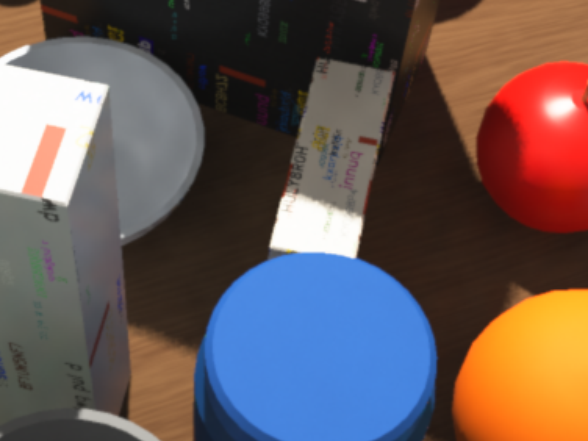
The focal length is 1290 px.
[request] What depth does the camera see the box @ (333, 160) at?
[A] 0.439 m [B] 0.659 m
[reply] A
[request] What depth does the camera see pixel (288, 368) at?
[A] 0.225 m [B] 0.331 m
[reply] B
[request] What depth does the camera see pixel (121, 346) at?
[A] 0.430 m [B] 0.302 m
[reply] A
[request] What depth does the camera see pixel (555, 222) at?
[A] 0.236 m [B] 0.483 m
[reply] B
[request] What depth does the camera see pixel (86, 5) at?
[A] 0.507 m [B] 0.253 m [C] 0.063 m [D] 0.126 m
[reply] A
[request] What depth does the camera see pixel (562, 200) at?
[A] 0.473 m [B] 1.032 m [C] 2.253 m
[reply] A
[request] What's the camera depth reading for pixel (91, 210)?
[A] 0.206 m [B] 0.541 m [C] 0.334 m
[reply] C
